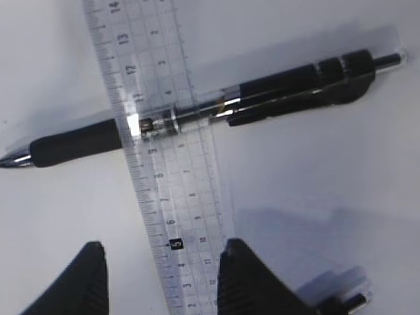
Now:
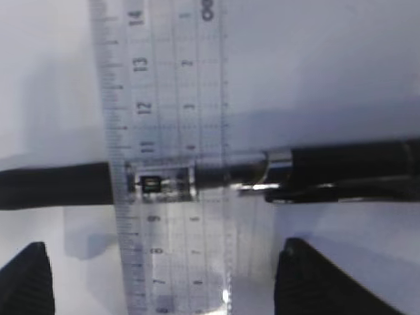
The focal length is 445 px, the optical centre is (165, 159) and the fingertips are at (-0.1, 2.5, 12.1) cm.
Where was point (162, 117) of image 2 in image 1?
[144, 74]
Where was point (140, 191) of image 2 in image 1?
[139, 132]
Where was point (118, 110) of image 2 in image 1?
[114, 74]
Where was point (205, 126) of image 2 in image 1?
[175, 74]
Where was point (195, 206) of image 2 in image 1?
[179, 136]
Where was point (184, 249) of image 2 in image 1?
[178, 171]
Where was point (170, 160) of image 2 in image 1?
[156, 105]
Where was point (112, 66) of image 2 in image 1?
[104, 43]
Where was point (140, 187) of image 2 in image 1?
[138, 129]
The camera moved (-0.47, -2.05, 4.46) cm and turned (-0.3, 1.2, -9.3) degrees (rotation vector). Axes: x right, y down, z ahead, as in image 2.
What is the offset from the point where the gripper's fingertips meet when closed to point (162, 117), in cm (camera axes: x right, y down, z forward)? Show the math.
Same point in image 1: (144, 74)
Lens distortion: small
Without the rotation = (144, 74) rotated by (0.3, -1.2, 9.3) degrees = (149, 68)
Shift in y = 68 − 117 = -49 px
Pixels from centre = 68 − 159 = -91 px
Depth = (focal length × move down − pixels from centre × move ahead) ÷ shift = (445 × (-2.05) − (-91) × 4.46) ÷ (-49) = (-912.25 − (-405.86)) ÷ (-49) = -506.39 ÷ (-49) = 10.3 cm
Right of the camera = (x − centre x) × depth ÷ focal length = (162 − 165) × 10.3 ÷ 445 = -0.1 cm
Down from the camera = (y − centre y) × depth ÷ focal length = (117 − 159) × 10.3 ÷ 445 = -1.0 cm
Offset = (right, down, depth) − fingertips = (-0.1, -1.0, 10.3) − (-0.1, 2.5, 12.1) = (0.0, -3.5, -1.8) cm
Between the fingers? no
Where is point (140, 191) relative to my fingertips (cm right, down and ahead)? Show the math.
Same point in image 1: (139, 132)
Lens distortion: small
Without the rotation = (139, 132) rotated by (0.3, -1.2, 9.3) degrees = (135, 125)
Shift in y = 125 − 191 = -66 px
Pixels from centre = 125 − 159 = -34 px
Depth = (focal length × move down − pixels from centre × move ahead) ÷ shift = (445 × (-2.05) − (-34) × 4.46) ÷ (-66) = (-912.25 − (-151.64)) ÷ (-66) = -760.61 ÷ (-66) = 11.5 cm
Right of the camera = (x − centre x) × depth ÷ focal length = (140 − 165) × 11.5 ÷ 445 = -0.6 cm
Down from the camera = (y − centre y) × depth ÷ focal length = (191 − 159) × 11.5 ÷ 445 = 0.8 cm
Offset = (right, down, depth) − fingertips = (-0.6, 0.8, 11.5) − (-0.1, 2.5, 12.1) = (-0.5, -1.7, -0.6) cm
Between the fingers? no
